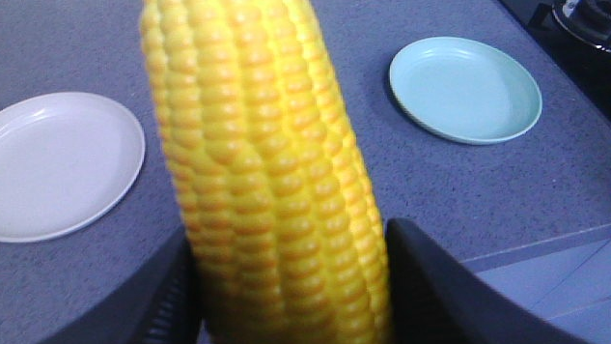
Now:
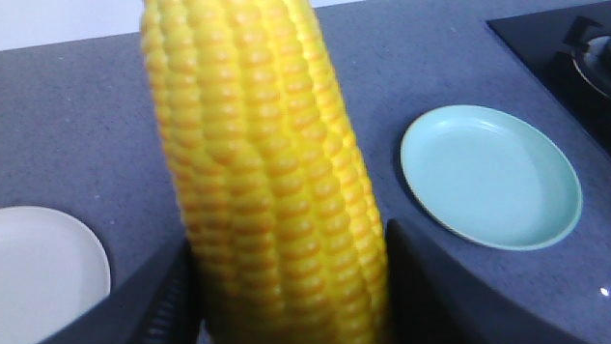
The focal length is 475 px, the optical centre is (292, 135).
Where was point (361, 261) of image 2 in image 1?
moved
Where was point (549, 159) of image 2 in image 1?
[519, 82]
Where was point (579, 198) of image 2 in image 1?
[540, 109]
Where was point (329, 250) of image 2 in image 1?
moved
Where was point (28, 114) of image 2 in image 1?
[79, 31]
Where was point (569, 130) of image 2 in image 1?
[541, 64]
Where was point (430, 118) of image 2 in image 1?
[418, 46]
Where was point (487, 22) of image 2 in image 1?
out of view
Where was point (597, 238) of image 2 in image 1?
[555, 142]
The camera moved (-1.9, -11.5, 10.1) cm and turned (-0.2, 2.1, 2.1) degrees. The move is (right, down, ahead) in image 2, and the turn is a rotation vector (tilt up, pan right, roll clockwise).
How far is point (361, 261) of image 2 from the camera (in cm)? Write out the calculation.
Same point in image 1: it moved, so can't triangulate
Depth by eye ≈ 10.0 cm
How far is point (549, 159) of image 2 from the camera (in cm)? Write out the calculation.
Same point in image 1: (519, 82)
Lens distortion: small
Corrected for the turn = (519, 82) rotated by (0.2, -2.1, -2.1) degrees = (496, 73)
Shift in y = 73 - 159 = -86 px
Pixels from centre = 73 - 135 = -62 px
Depth = (focal length × move down - pixels from centre × move ahead) / shift = (475 × (-11.5) - (-62) × 10.1) / (-86) = (-5462.5 - (-626.2)) / (-86) = -4836.3 / (-86) = 56.2 cm
